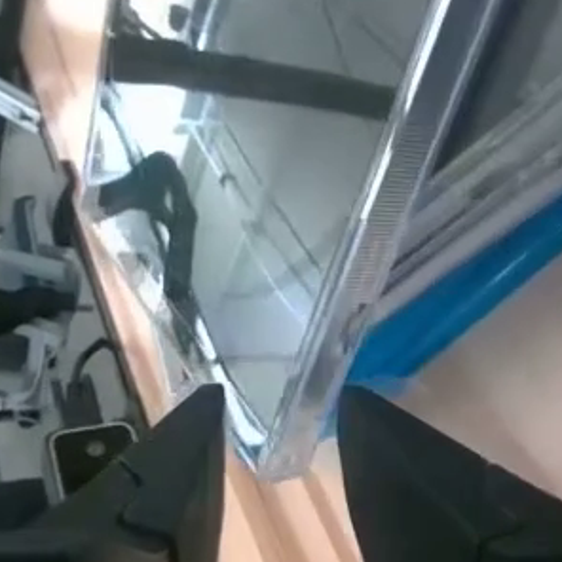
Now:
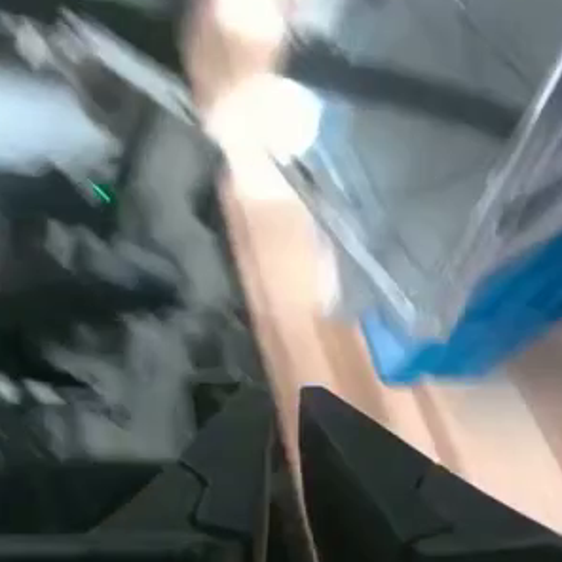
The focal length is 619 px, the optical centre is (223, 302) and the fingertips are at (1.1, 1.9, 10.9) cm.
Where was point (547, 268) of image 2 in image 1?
[408, 323]
